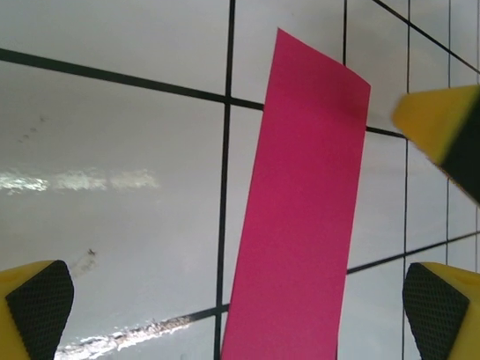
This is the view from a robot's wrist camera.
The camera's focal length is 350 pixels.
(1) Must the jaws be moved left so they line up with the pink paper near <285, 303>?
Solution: No
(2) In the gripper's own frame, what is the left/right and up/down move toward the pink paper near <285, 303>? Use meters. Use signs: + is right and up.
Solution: [0.028, -0.091]
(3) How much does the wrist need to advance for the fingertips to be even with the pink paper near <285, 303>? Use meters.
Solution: 0.068
